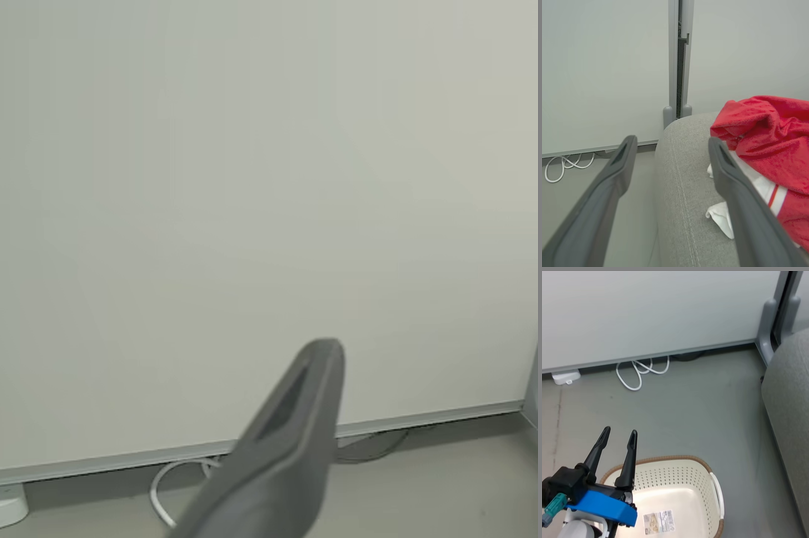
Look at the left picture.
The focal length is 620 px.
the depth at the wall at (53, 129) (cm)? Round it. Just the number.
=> 62
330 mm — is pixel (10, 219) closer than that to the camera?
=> nope
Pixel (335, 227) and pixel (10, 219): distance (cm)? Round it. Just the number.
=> 30
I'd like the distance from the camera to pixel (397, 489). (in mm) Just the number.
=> 792
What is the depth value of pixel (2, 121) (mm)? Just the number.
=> 614
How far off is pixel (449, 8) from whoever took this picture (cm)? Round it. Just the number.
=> 61
